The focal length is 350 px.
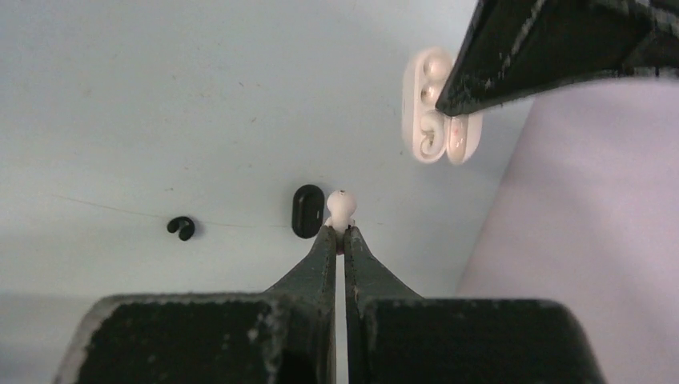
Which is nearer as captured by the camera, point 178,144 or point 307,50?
point 178,144

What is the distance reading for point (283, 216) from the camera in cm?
41.6

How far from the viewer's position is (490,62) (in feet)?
0.543

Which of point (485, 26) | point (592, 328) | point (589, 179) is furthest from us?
point (589, 179)

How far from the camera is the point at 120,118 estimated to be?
0.305 meters

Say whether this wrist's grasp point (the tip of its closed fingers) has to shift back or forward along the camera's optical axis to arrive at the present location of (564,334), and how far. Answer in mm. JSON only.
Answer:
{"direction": "back", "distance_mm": 117}

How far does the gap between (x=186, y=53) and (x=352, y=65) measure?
0.182 meters

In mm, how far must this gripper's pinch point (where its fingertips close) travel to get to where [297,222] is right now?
262

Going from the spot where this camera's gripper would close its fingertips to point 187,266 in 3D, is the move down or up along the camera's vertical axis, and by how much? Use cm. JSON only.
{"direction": "down", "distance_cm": 6.2}

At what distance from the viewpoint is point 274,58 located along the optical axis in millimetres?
359

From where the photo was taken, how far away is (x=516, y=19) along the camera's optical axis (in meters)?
0.149

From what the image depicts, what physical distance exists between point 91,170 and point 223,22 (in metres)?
0.182

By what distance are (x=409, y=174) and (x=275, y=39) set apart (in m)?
0.259

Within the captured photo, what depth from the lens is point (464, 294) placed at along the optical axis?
0.628 meters

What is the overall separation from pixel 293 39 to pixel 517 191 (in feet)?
1.490

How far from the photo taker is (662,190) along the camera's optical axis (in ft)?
1.442

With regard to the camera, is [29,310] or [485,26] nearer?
[485,26]

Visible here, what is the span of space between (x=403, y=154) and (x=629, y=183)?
1.028ft

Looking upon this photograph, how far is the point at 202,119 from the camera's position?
0.340 m

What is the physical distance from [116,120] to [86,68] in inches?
1.79

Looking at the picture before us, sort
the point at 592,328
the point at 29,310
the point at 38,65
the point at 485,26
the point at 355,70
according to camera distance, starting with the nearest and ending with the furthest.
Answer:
the point at 485,26
the point at 38,65
the point at 29,310
the point at 355,70
the point at 592,328

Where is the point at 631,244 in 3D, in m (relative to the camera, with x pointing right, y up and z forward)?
(0.383, -0.068, 0.451)

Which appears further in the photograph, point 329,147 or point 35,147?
point 329,147

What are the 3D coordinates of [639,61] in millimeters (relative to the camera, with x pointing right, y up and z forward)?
(107, 48, 123)

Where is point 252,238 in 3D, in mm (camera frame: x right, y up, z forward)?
(-105, -53, 403)

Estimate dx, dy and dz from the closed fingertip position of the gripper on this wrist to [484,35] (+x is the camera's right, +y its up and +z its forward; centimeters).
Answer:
(6.8, 9.2, 1.2)

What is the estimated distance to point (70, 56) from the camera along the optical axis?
0.907 ft
